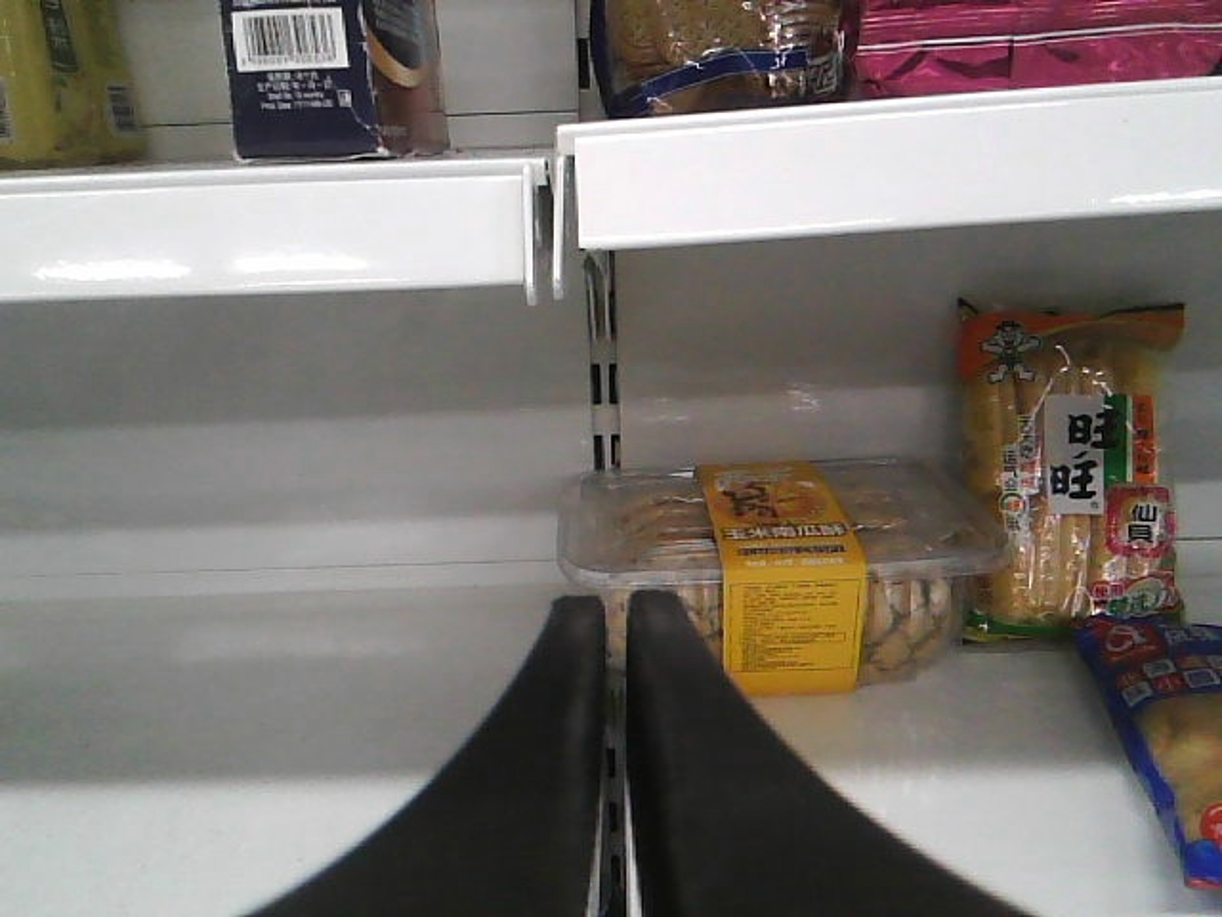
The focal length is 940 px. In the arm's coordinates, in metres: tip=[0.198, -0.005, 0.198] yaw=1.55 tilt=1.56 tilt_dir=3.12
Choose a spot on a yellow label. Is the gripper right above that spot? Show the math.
Yellow label: pixel (774, 574)
Where the gripper would land: below the picture
Error right in the picture: about 0.079 m
Error up in the picture: about 0.313 m
Picture right, in the arm's axes = (cos(yaw), sin(yaw)) = (cos(1.55), sin(1.55)) = (0.021, 1.000)
Picture up, in the arm's axes = (-sin(yaw), cos(yaw)) = (-1.000, 0.021)
Move = error right * picture right + error up * picture up = 0.079 * (0.021, 1.000) + 0.313 * (-1.000, 0.021) = (-0.311, 0.086) m
New position = tip + move = (0.198, -0.005) + (-0.311, 0.086) = (-0.113, 0.081) m
Distance to move = sqrt((-0.311)^2 + 0.086^2) = 0.323 m
Lined up (within 0.02 m)? 0.323 >= 0.02, so no
